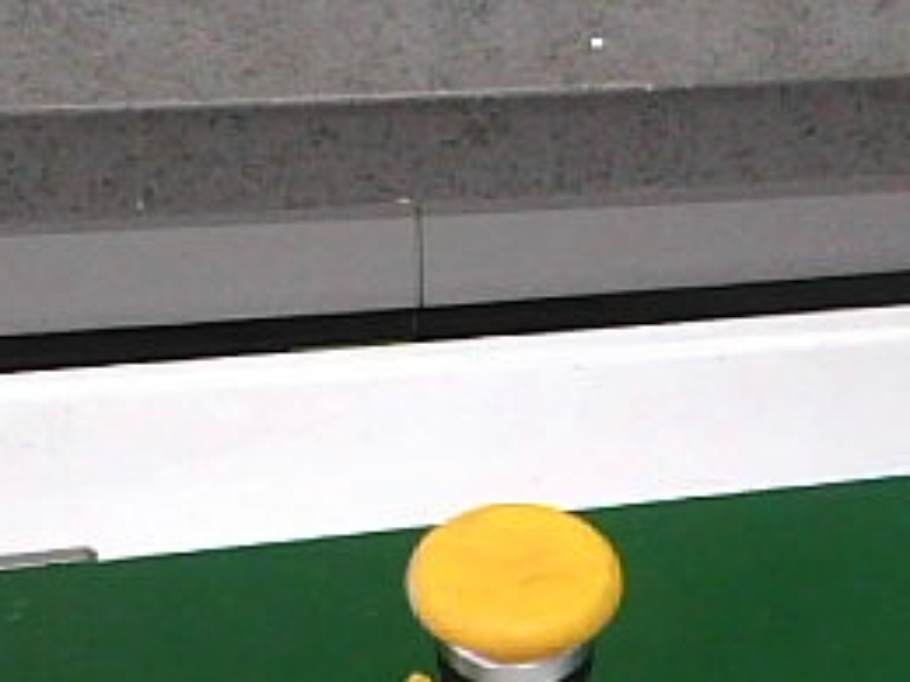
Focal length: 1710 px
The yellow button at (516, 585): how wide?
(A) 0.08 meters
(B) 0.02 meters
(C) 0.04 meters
(C)
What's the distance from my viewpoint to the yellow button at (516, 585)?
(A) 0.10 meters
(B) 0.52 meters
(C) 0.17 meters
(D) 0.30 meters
(D)
